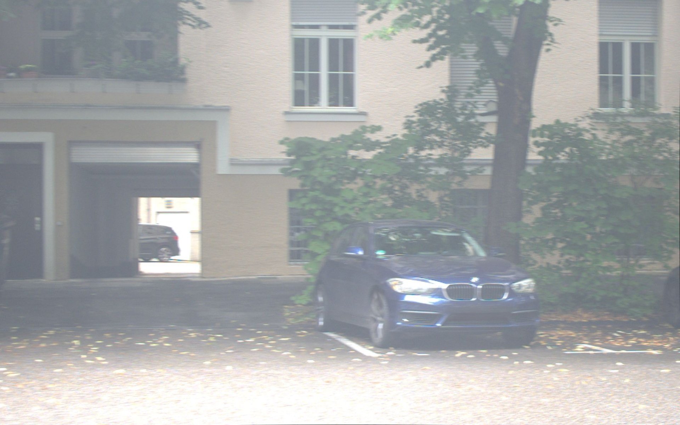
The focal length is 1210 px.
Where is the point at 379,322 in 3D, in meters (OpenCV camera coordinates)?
(0.47, 1.25, 13.36)

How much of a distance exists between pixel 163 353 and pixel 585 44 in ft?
46.3

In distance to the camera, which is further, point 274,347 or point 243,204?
point 243,204

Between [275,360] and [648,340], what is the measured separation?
5074 mm

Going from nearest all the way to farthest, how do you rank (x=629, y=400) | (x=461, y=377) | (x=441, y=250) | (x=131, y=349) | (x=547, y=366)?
(x=629, y=400)
(x=461, y=377)
(x=547, y=366)
(x=131, y=349)
(x=441, y=250)

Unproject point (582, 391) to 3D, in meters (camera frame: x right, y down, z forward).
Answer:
(1.94, 1.44, 9.64)

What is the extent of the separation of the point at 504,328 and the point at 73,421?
18.2 ft

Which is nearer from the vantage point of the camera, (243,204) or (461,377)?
(461,377)

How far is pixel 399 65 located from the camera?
23533 millimetres

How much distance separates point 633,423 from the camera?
8146mm

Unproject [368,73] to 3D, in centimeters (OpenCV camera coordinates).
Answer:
(61, -261, 2357)

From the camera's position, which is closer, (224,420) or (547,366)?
(224,420)

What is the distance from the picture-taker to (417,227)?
14.4m

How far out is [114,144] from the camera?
2306cm

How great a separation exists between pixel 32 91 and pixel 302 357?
1231 centimetres

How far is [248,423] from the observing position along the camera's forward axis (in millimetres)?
8029

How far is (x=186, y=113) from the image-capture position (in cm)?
2294

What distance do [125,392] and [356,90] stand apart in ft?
57.6

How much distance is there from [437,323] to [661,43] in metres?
14.2

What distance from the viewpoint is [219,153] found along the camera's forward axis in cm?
2303

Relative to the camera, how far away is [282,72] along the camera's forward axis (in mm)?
23297

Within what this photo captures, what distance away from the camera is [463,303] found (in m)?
12.5

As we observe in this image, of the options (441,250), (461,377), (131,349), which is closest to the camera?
(461,377)
